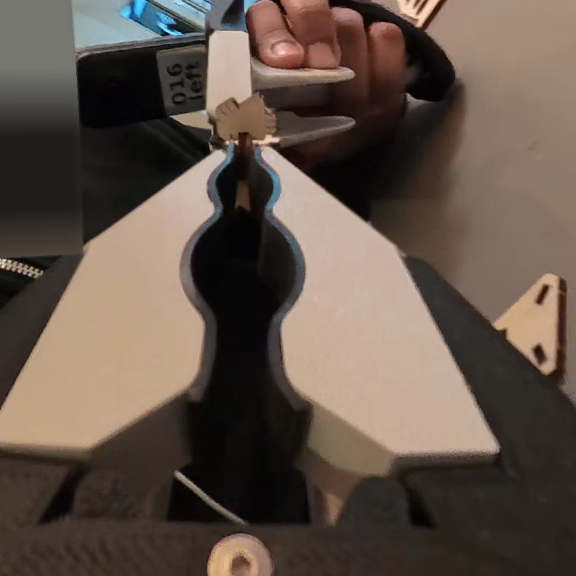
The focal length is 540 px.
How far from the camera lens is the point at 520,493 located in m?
0.067

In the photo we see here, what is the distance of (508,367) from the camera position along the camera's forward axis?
80 mm

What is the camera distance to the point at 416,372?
78 millimetres

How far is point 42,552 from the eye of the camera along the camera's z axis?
54 millimetres

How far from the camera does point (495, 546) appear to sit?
0.063 meters

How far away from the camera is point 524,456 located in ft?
0.231

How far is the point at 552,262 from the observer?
0.164m

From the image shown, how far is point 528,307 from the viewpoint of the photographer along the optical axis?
6.41 inches

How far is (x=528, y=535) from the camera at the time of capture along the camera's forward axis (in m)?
0.064
